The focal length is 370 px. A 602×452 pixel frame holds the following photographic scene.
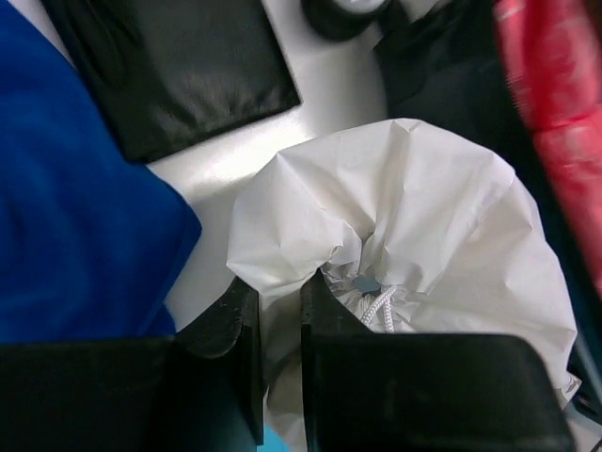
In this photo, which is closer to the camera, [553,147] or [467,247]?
[467,247]

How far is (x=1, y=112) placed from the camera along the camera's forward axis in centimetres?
18.7

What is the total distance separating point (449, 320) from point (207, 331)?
0.10 metres

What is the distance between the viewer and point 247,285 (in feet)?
0.38

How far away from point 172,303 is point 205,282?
2.5 cm

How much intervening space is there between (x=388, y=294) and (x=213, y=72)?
16.4 centimetres

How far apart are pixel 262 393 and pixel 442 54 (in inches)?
7.83

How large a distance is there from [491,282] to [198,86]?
0.18 meters

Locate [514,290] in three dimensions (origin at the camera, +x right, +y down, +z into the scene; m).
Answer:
(0.079, 0.024, 0.138)

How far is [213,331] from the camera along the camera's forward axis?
3.18 inches

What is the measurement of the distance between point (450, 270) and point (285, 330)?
71mm

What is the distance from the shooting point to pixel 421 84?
0.23m

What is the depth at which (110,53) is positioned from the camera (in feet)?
0.65

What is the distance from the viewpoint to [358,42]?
277 mm

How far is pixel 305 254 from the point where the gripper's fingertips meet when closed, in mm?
37

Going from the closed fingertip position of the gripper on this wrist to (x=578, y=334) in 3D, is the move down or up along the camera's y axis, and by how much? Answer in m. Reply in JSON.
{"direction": "down", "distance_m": 0.048}

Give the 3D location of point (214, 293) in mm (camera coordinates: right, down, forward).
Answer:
(-61, 46, 252)

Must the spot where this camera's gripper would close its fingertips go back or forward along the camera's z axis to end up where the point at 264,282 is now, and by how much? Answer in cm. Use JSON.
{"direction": "back", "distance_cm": 3.7}

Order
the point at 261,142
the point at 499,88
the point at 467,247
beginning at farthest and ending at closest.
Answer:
the point at 261,142 → the point at 499,88 → the point at 467,247

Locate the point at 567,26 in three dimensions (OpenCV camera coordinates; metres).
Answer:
(0.166, -0.126, 0.230)

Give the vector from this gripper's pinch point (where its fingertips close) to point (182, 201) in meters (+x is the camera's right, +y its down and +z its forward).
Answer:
(-0.070, -0.034, 0.081)

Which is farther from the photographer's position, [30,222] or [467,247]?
[30,222]

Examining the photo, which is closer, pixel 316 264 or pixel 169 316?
pixel 316 264

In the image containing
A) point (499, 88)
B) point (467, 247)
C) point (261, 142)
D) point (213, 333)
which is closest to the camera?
point (213, 333)

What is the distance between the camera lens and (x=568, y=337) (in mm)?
139

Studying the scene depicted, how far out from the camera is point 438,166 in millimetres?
132

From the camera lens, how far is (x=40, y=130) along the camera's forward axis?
19.1cm
